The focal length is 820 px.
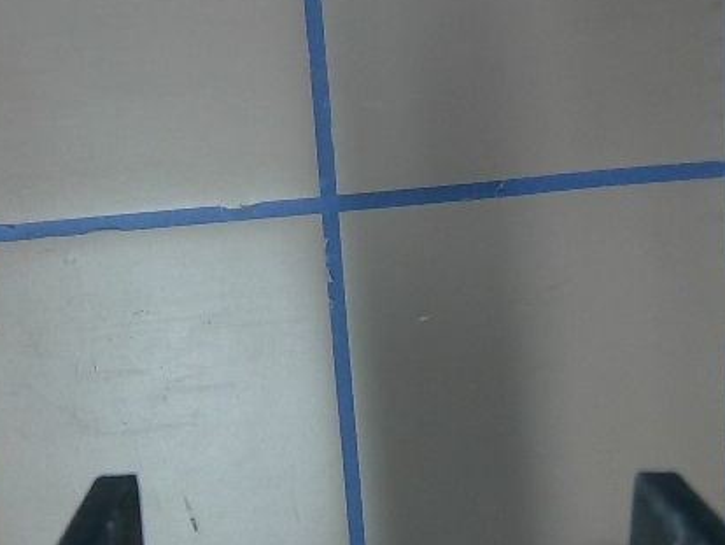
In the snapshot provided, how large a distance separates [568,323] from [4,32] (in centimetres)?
37.1

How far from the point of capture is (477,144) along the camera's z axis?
1.583ft

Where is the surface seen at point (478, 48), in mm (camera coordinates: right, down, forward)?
(66, -128, 474)

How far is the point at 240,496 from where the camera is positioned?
1.676 ft

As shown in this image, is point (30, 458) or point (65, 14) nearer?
point (65, 14)

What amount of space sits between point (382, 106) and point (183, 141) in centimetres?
11.8

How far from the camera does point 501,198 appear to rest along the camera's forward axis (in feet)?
1.602

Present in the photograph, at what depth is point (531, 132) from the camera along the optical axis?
48.3 cm

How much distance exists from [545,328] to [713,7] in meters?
0.205

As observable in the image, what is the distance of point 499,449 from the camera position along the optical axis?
0.513 m

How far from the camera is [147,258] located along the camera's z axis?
0.485 m

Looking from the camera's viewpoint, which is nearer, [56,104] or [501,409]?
[56,104]

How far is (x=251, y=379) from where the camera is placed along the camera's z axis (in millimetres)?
499

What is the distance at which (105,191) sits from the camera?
0.478 metres

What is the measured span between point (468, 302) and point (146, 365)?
0.656 feet

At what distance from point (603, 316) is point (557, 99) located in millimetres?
133

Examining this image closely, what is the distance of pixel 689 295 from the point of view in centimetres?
50.2

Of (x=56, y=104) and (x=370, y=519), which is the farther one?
(x=370, y=519)

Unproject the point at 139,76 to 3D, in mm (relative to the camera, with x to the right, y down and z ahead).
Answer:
(-128, -113, 468)

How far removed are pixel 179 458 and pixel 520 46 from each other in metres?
0.320

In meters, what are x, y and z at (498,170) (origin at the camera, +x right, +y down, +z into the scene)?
(0.079, -0.059, 0.486)
